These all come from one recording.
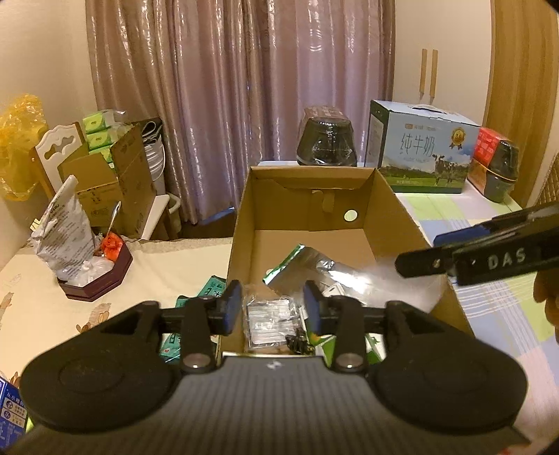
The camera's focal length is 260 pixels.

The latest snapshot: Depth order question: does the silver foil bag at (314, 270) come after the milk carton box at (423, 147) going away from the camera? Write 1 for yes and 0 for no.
0
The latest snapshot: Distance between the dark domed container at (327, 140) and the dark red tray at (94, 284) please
About 773 millimetres apart.
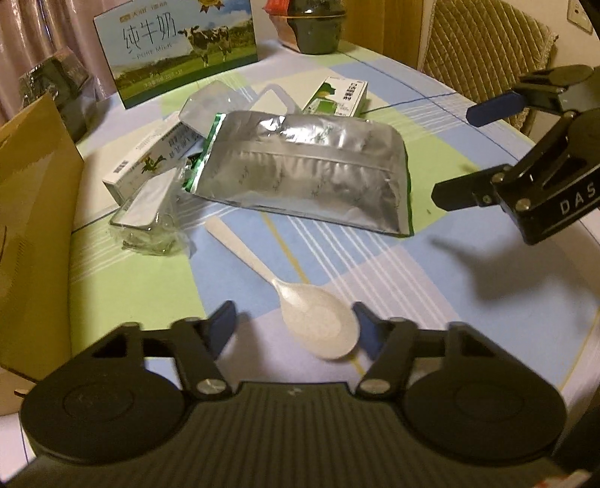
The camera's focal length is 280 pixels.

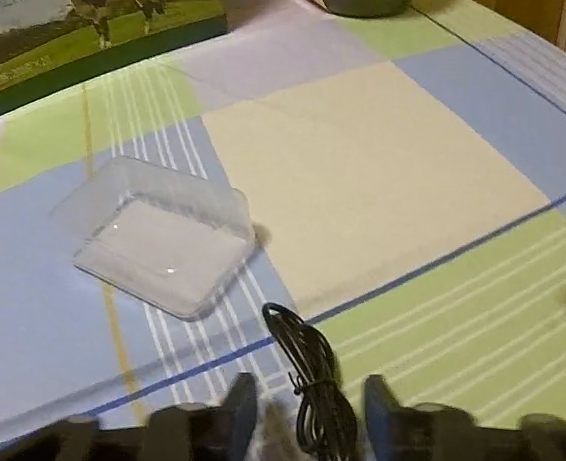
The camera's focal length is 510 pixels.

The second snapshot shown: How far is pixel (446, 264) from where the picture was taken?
Approximately 183 millimetres.
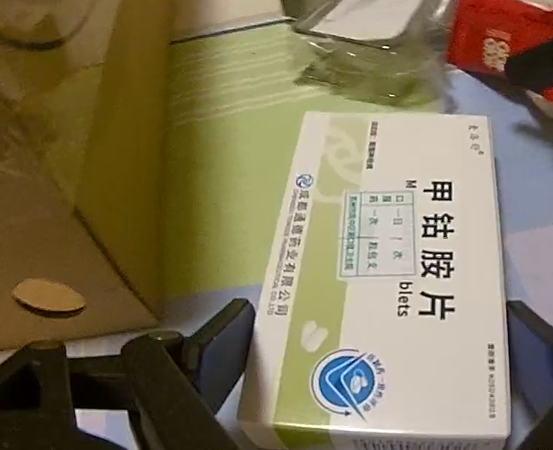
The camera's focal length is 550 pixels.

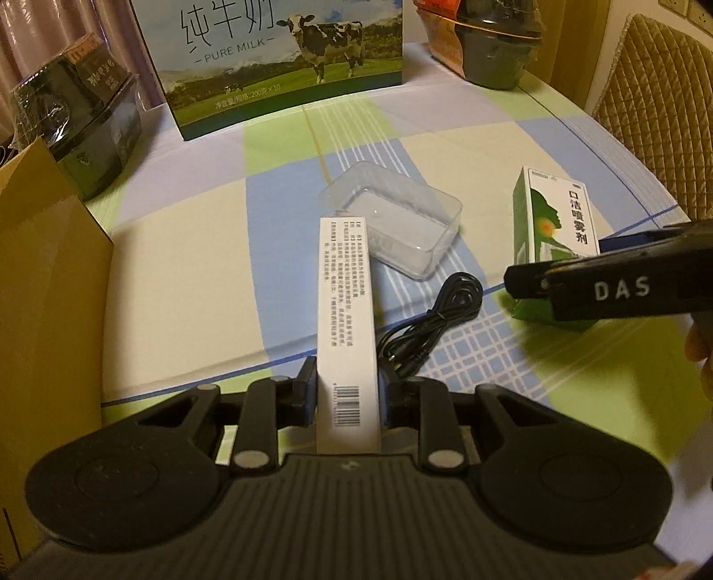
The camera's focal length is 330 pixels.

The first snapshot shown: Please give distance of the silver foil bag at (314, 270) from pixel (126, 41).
It's about 1654 millimetres.
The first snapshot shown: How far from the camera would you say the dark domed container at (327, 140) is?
Maybe 472 millimetres.
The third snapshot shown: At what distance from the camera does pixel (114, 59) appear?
It's about 382 millimetres away.
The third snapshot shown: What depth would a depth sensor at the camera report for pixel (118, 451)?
It's about 89 millimetres away.
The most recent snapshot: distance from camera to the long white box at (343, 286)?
That's 156 millimetres.
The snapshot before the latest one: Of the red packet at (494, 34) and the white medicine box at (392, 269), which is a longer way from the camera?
Probably the red packet.
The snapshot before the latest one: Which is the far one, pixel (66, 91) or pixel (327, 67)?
That's pixel (327, 67).
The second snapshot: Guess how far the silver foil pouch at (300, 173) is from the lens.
Roughly 198 millimetres from the viewpoint.
